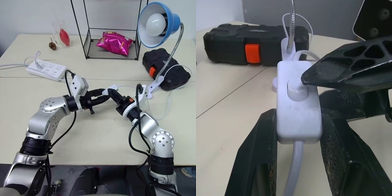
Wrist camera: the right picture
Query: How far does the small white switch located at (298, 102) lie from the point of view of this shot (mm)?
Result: Approx. 84 millimeters
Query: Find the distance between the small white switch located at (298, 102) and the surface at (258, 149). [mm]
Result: Approx. 32 millimeters
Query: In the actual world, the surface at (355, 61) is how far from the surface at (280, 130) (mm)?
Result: Approx. 47 millimeters
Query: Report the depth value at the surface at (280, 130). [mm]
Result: Approx. 80 millimeters
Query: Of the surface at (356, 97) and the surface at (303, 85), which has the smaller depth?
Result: The surface at (303, 85)
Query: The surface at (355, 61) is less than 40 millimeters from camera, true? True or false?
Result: False
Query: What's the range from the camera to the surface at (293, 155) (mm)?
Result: Approx. 79 millimeters
